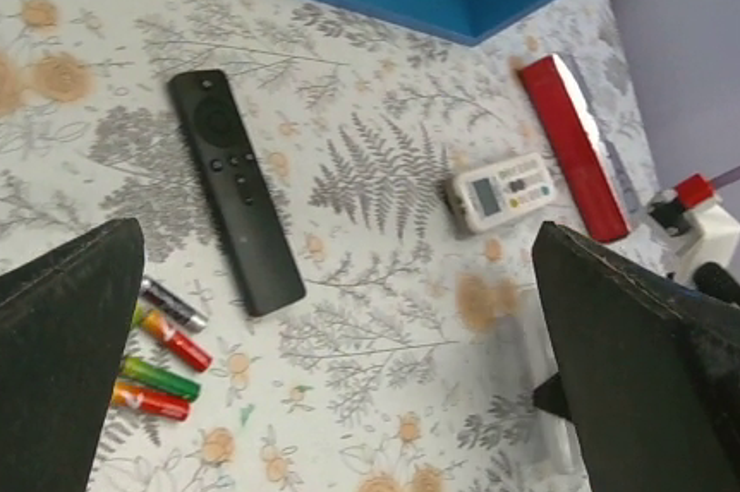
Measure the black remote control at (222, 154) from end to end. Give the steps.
True size ≈ 14.8 cm
Edge pixels: (192, 72), (279, 307)
Apparent size = √((279 - 192)² + (307 - 72)²) = 251 px
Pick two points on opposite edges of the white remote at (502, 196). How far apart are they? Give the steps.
True size ≈ 4.8 cm
Edge pixels: (492, 164), (511, 221)
Apparent size = √((511 - 492)² + (221 - 164)²) = 60 px
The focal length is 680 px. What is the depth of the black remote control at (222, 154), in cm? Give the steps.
Depth = focal length · true size / apparent size = 680 · 14.8 / 251 = 40.1 cm
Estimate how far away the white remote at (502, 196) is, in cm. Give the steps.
Depth = focal length · true size / apparent size = 680 · 4.8 / 60 = 54.4 cm
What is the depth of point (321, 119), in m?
0.476
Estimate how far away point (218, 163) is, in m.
0.392
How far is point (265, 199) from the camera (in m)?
0.405
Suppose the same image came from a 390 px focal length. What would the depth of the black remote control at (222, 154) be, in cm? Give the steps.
Depth = focal length · true size / apparent size = 390 · 14.8 / 251 = 23.0 cm
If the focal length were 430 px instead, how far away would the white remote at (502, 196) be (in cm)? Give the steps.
Depth = focal length · true size / apparent size = 430 · 4.8 / 60 = 34.4 cm
